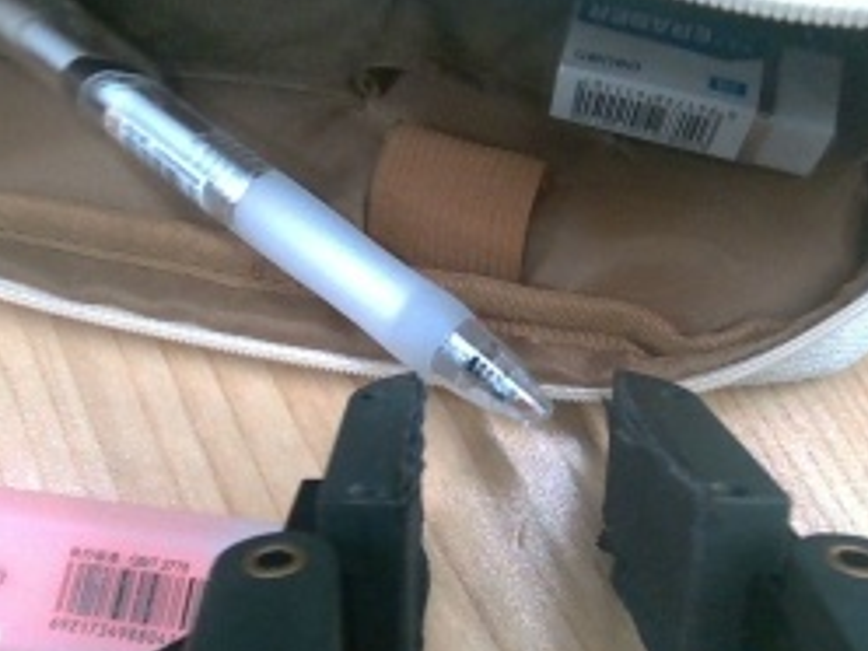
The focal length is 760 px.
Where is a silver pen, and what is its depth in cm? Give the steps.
Pixel: (26, 15)
Opposite edges: (219, 218), (262, 163)
Size in the image = sqrt((262 - 219)^2 + (218 - 163)^2) = 70 px
Physical size ≈ 1.1 cm
Distance from the camera = focal length * physical size / size in the image = 760 * 1.1 / 70 = 11.9 cm
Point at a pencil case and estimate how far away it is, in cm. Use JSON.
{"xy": [701, 267], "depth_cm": 12.1}
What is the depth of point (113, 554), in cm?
10.0
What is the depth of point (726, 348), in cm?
11.1
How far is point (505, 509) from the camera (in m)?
0.115
